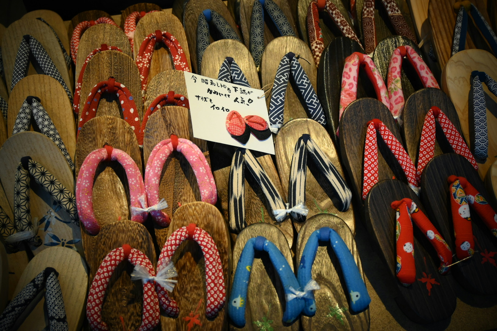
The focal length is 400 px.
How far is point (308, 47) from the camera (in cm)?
84.8
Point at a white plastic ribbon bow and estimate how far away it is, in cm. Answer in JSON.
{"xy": [160, 276], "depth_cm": 58.2}
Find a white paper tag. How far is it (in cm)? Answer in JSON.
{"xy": [219, 107], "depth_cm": 69.9}
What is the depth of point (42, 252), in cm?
64.3
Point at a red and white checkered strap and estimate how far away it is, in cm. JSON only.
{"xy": [209, 270], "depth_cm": 58.9}
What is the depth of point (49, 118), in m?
0.743
